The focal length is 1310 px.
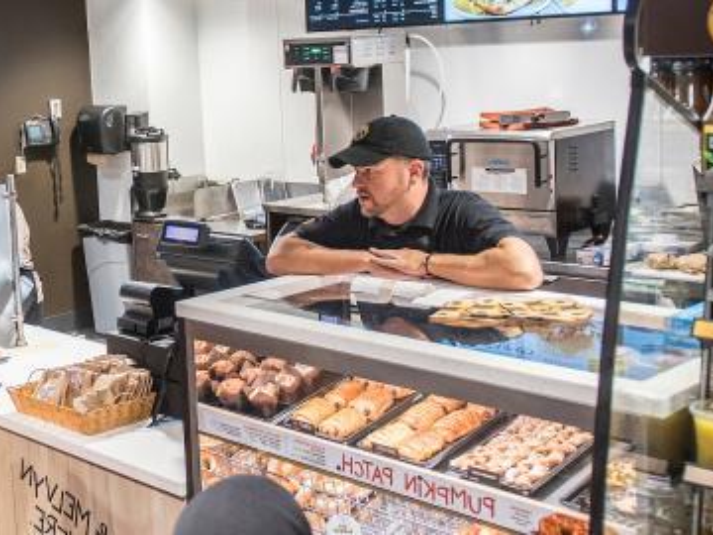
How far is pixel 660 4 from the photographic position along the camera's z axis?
2395mm

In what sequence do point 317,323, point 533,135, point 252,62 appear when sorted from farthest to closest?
point 252,62, point 533,135, point 317,323

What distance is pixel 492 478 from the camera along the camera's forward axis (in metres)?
2.67

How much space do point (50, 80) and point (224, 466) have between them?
21.0ft

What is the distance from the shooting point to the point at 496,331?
9.22 ft

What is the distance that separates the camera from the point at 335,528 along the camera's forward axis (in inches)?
119

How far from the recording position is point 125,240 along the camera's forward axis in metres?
8.84

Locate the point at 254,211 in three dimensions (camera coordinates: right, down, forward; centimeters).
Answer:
(-66, -36, 844)

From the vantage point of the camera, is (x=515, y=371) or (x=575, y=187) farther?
(x=575, y=187)

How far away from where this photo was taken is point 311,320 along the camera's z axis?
2.95 meters

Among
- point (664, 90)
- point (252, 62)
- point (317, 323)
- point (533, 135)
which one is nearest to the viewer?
point (664, 90)

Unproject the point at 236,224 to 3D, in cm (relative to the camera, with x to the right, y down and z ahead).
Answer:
(-74, -26, 811)

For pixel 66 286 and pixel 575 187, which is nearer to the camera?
pixel 575 187

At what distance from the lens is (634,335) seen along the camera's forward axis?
7.82 ft

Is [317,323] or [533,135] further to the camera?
[533,135]

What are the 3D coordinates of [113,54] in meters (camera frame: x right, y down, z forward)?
(-1.68, -1.48, 9.01)

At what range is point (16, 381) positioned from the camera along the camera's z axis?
177 inches

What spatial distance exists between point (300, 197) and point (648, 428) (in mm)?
5606

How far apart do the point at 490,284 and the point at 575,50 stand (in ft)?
12.2

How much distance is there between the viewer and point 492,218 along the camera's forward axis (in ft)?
12.8

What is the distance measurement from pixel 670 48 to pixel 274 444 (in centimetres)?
127

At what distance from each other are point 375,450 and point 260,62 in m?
5.88

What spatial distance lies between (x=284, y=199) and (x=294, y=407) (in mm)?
5311
